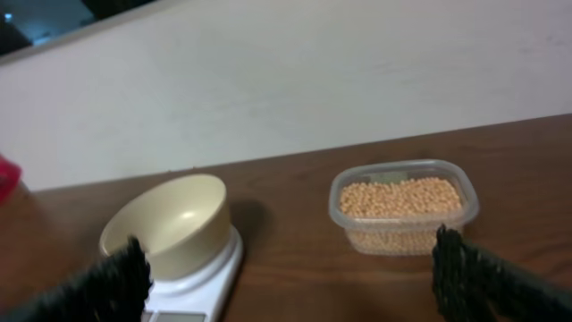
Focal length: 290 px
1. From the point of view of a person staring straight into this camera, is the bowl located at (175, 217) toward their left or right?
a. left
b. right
b.
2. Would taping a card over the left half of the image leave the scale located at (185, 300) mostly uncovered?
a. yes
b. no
b.
